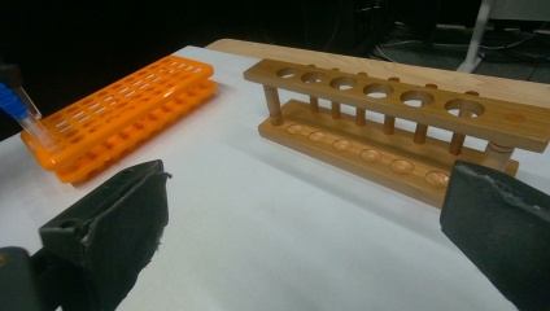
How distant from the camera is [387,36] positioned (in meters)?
1.939

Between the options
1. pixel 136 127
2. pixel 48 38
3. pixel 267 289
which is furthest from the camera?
pixel 48 38

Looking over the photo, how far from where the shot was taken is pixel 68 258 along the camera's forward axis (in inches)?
2.22

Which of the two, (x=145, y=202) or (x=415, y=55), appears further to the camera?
(x=415, y=55)

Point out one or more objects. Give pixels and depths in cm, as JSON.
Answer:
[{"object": "orange rack", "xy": [122, 113], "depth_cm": 35.4}, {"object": "wooden rack", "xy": [391, 123], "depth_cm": 27.5}]

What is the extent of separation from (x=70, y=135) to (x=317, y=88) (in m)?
0.304

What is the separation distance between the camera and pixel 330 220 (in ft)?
0.785

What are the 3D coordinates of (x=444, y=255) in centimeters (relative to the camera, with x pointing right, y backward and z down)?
(12.1, -20.0, 7.2)

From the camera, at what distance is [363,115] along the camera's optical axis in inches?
11.51

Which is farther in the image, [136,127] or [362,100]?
[136,127]

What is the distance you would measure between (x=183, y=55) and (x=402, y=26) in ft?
6.330

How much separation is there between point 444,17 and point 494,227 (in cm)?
225.0

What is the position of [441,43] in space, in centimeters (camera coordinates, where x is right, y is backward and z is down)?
(103.7, -173.7, -69.4)

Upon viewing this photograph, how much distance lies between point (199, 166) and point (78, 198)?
0.144 meters

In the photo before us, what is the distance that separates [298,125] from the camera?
1.061ft

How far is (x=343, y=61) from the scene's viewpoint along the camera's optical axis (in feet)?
1.615

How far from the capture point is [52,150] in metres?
0.313

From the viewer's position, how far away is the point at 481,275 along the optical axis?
18.6cm
